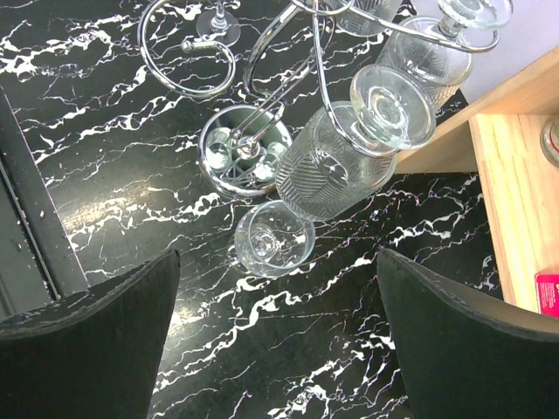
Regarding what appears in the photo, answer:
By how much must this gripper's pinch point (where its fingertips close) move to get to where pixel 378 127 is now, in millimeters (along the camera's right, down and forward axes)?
(54, -66, 36)

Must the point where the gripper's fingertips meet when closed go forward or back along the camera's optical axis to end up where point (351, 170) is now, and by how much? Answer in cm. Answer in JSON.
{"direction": "forward", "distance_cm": 6.2}

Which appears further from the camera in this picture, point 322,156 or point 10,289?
point 10,289

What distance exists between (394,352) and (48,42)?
682 millimetres

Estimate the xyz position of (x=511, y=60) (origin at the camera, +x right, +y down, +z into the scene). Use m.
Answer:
(0.365, -0.244, 0.540)

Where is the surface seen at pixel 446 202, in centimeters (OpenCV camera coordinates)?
(28.3, -1.9, 58.8)

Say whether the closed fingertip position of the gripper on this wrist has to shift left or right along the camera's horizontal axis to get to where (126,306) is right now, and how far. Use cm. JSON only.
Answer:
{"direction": "left", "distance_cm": 4.3}

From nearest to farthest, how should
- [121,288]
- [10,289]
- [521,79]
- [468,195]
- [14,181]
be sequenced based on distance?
[121,288] → [521,79] → [10,289] → [14,181] → [468,195]

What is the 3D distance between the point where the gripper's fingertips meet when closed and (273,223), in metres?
0.214

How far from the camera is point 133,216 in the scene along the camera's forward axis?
0.468 metres

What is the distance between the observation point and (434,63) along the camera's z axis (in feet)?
0.786

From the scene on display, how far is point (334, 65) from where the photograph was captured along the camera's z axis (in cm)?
59.1

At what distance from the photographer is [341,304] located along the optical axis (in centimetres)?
51.1

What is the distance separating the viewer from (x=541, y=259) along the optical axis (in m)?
0.345

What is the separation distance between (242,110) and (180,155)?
11.6 centimetres

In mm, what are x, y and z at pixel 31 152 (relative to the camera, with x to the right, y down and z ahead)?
(-338, -82, 454)

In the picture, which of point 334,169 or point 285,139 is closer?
point 334,169

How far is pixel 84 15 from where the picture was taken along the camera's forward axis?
50.7 centimetres

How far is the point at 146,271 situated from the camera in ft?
0.370

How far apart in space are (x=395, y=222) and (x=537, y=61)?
0.996 ft

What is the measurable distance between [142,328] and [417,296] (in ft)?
0.284

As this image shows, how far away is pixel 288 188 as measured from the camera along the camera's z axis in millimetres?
263

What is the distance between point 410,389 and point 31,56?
0.609 m

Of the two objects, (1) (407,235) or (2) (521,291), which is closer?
(2) (521,291)

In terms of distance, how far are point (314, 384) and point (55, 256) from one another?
39.1cm

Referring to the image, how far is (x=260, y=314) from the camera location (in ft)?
1.580

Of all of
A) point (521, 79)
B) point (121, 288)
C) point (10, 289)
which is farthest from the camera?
point (10, 289)
